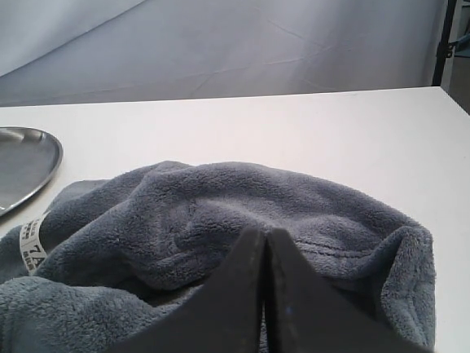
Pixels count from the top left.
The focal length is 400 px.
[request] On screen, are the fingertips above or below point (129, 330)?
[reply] above
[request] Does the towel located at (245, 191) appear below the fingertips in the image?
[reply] no
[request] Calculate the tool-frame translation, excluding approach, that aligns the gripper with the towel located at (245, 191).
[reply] left by 0.9 cm, then down by 3.5 cm
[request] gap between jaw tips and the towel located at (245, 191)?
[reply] 14.6 cm
